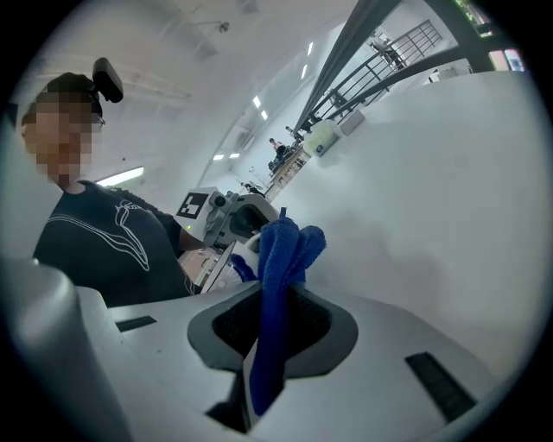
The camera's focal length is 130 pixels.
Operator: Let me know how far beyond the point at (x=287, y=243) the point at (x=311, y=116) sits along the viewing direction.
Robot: 1085 mm.
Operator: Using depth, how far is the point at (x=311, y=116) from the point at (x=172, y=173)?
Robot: 3724 mm.
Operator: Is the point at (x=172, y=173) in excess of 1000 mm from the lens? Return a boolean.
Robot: True
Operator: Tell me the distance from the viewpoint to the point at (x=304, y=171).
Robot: 501 mm.
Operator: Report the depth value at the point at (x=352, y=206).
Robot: 173 mm.
